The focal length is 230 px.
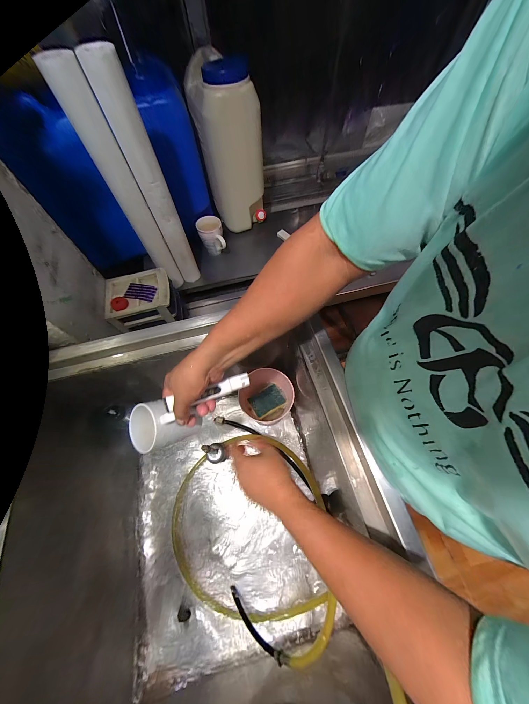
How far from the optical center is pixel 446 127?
0.514ft

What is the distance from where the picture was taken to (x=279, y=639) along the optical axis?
1.702 feet

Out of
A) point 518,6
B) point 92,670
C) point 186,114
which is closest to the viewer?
point 518,6

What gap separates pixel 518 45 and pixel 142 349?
21.04 inches

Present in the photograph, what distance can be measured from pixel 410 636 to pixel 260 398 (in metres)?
0.520

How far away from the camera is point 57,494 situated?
621 mm

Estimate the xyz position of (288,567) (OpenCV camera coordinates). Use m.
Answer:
(0.061, 0.549, 0.583)

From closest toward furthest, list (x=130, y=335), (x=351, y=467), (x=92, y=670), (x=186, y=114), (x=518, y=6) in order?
(x=518, y=6), (x=351, y=467), (x=130, y=335), (x=92, y=670), (x=186, y=114)

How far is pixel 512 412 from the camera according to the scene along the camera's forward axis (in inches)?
6.05

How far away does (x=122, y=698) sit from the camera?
46.2 cm

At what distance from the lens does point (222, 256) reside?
0.845m

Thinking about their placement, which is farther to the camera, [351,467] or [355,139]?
[355,139]

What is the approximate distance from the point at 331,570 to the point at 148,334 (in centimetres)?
44.7

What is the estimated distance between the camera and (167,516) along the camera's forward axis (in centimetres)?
63.7

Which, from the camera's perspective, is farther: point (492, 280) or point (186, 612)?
point (186, 612)

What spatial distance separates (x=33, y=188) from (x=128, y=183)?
0.298 meters

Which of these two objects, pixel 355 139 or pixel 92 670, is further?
pixel 355 139

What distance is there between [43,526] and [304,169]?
5.122 feet

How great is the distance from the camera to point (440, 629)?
0.183 meters

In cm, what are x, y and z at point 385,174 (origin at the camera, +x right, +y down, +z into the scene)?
(10.1, -14.9, 19.3)

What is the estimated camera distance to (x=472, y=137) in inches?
5.76

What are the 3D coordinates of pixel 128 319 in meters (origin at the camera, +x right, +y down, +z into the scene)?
(-0.362, -0.088, 0.611)

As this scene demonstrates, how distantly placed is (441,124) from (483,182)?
0.052 meters
